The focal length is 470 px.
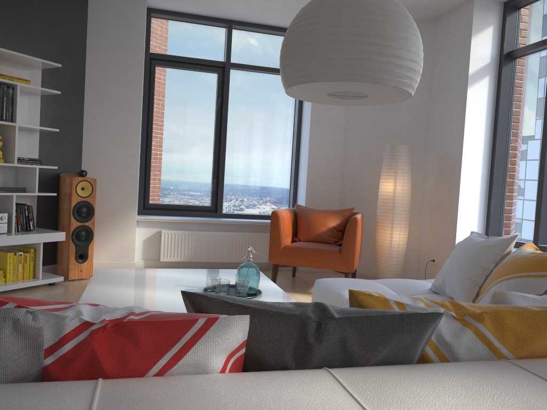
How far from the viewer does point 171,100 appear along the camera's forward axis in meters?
5.71

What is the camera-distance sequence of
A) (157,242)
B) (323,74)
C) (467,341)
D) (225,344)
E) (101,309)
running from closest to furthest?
(225,344), (101,309), (467,341), (323,74), (157,242)

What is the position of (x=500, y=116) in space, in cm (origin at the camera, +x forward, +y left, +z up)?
(473, -227, 88)

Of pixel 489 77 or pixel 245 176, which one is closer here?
pixel 489 77

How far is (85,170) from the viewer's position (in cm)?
507

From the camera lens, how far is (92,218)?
4.66 m

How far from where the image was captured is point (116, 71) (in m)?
5.09

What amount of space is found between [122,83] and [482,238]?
3947 millimetres

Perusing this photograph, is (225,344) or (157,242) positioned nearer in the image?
(225,344)

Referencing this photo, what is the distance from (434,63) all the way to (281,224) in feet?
8.22

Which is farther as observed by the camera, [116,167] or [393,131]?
[393,131]

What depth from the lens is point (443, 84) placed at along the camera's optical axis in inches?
199

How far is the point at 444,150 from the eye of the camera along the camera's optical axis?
5.00 meters

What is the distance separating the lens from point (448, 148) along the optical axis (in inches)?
194

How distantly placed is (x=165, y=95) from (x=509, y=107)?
3.79 m

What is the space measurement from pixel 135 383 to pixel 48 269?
451 centimetres

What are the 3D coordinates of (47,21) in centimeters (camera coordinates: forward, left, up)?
(460, 220, 178)

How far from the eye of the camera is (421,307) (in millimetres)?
1093

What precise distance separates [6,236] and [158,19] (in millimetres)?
3101

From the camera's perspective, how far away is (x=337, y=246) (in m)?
4.81

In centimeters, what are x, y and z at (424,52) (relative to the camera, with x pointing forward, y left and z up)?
(532, -170, 172)

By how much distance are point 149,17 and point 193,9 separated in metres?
0.52

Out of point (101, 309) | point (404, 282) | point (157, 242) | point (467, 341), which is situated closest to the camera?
point (101, 309)
